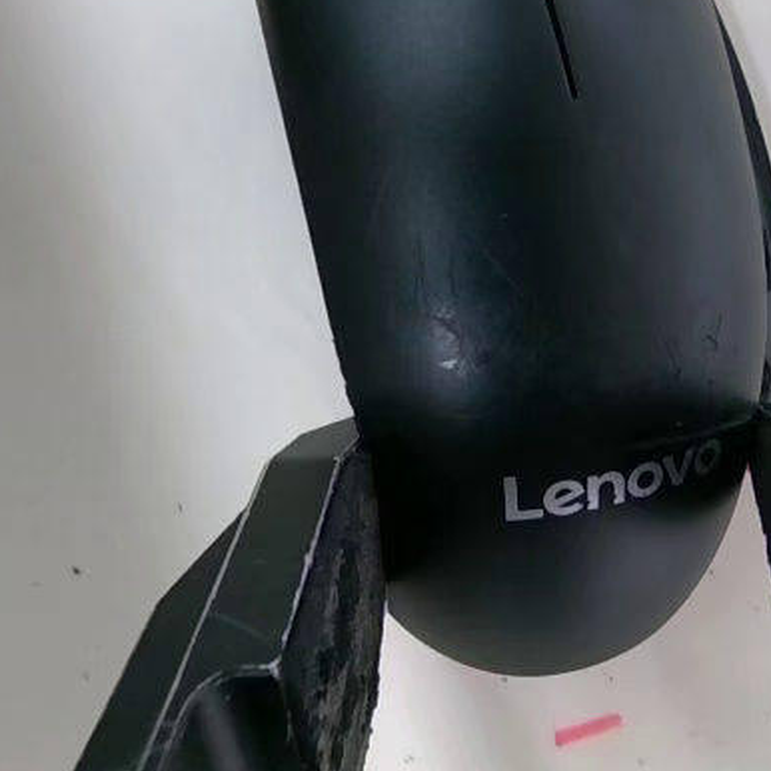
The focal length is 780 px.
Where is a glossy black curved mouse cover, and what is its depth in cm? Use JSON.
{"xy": [506, 88], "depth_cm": 8.2}
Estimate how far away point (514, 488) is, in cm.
8.2
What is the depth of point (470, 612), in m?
0.088
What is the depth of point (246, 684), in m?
0.055
